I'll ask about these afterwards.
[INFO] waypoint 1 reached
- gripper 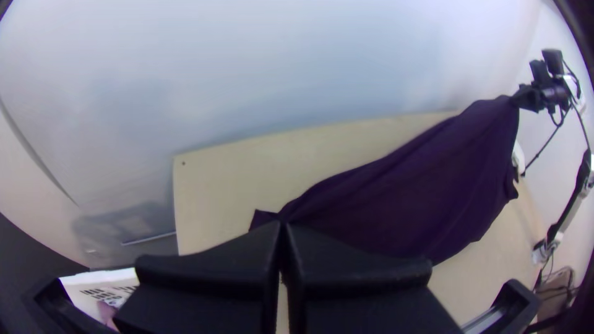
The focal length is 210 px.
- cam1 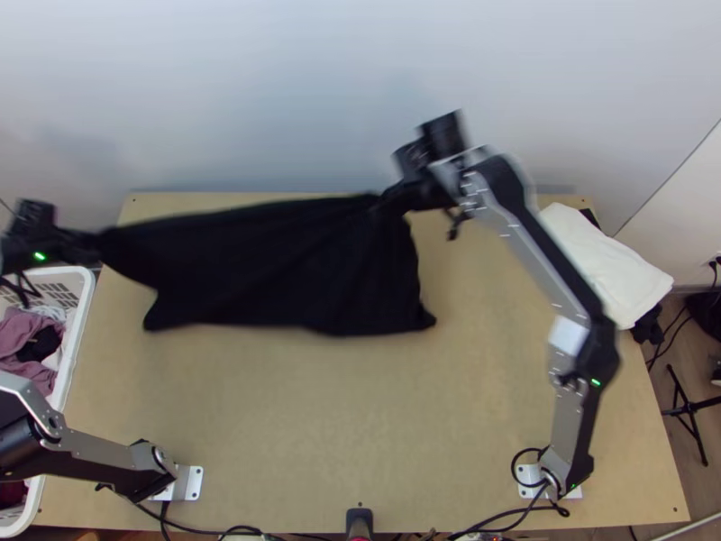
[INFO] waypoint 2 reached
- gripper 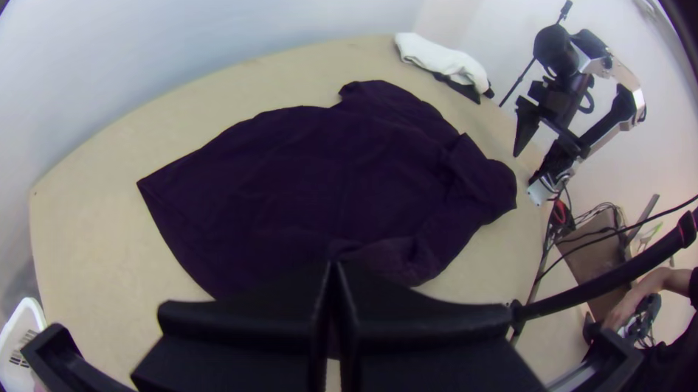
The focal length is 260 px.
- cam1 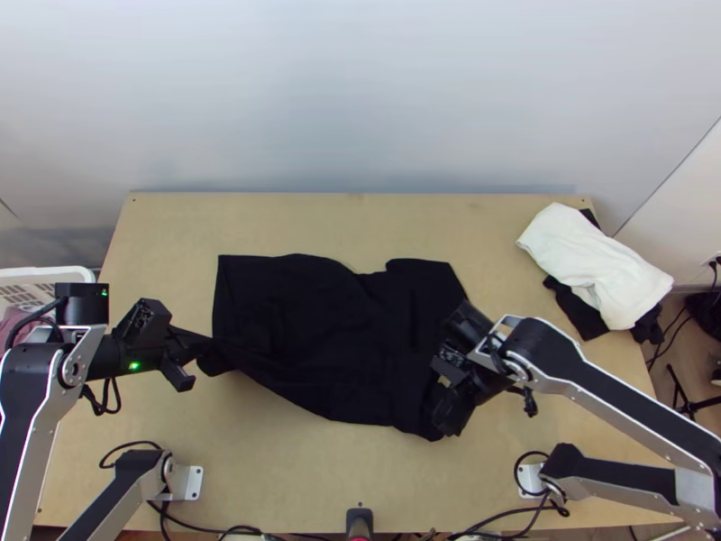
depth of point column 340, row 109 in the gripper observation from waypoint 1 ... 53cm
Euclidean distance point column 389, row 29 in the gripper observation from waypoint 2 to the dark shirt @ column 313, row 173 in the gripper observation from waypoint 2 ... 88cm
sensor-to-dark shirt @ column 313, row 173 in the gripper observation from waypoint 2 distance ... 35cm
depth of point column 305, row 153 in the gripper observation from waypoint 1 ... 44cm
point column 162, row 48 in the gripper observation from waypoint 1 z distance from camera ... 27cm
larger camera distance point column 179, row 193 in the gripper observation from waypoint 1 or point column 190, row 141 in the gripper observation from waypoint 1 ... point column 190, row 141 in the gripper observation from waypoint 1
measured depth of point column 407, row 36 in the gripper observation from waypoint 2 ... 70cm
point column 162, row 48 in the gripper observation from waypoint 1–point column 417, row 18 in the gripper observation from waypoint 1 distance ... 56cm
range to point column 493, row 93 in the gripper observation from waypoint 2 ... 73cm
